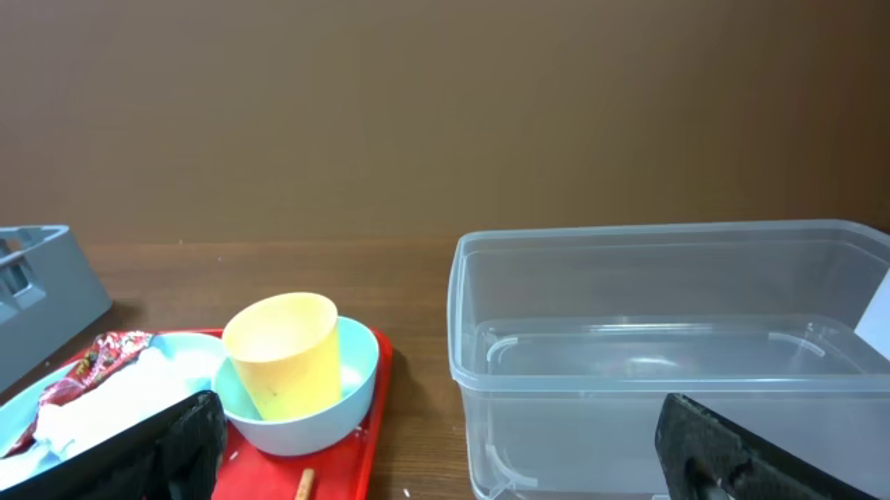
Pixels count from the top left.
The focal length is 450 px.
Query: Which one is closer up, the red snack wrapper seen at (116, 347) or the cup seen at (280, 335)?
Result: cup
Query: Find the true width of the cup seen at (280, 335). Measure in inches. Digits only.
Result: 2.5
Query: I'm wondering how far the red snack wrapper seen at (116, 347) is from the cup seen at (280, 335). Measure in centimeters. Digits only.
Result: 20.2
